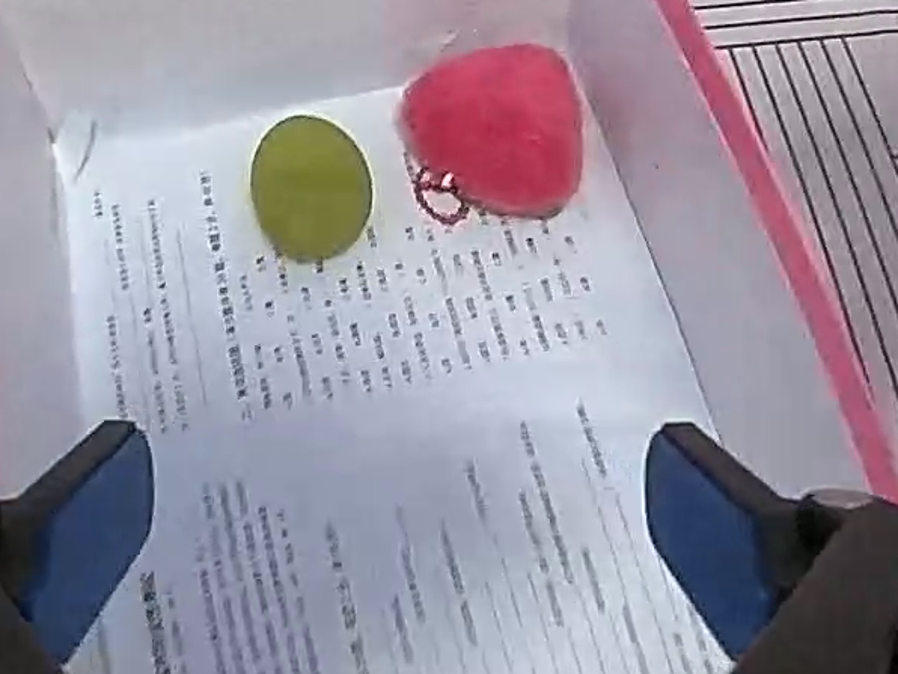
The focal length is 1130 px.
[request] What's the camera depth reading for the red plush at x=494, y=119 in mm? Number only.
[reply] 376
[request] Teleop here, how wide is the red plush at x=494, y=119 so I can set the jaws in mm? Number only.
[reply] 61
